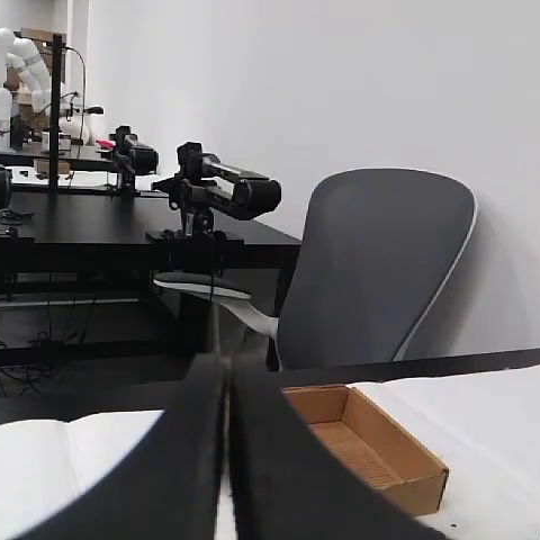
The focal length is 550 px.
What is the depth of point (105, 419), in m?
0.567
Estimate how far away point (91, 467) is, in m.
0.490
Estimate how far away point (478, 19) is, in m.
1.041
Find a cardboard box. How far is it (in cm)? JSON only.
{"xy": [353, 428], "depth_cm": 58.7}
